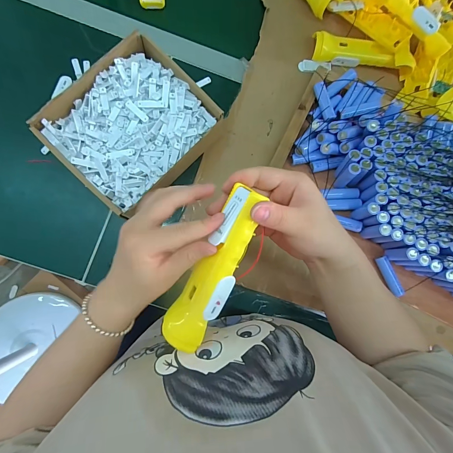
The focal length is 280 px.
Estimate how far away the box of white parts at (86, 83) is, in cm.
43.1
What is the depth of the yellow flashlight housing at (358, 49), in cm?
50.0
